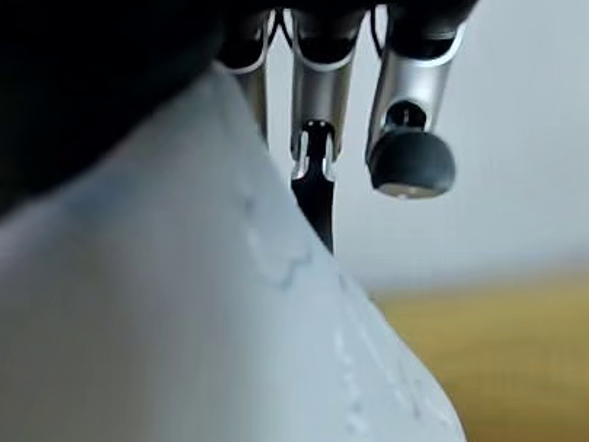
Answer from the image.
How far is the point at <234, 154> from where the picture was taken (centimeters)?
6.3
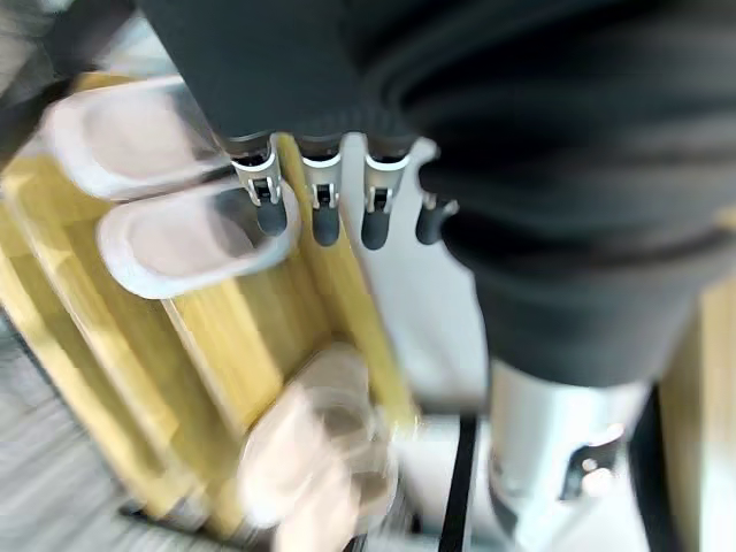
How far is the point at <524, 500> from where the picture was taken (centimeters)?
14.3
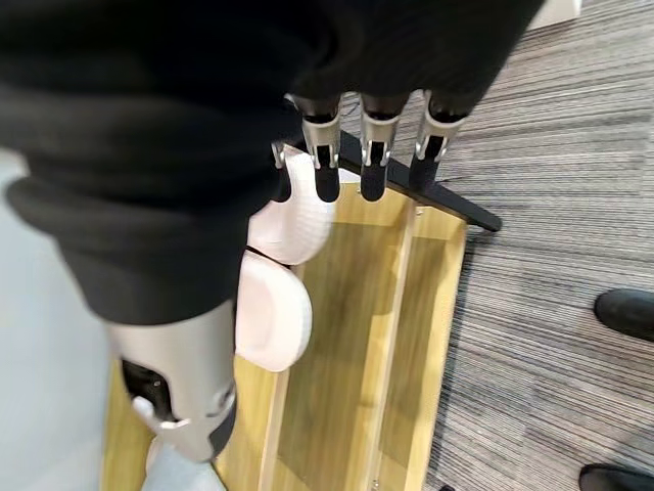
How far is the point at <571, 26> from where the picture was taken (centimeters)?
50.7
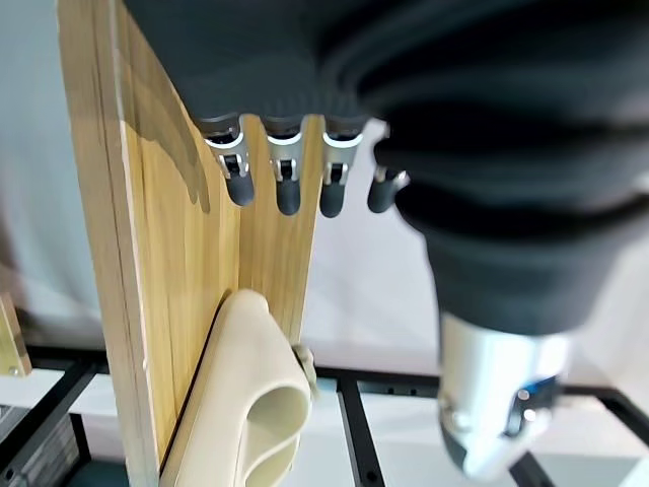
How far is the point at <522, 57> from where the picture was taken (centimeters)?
4.0
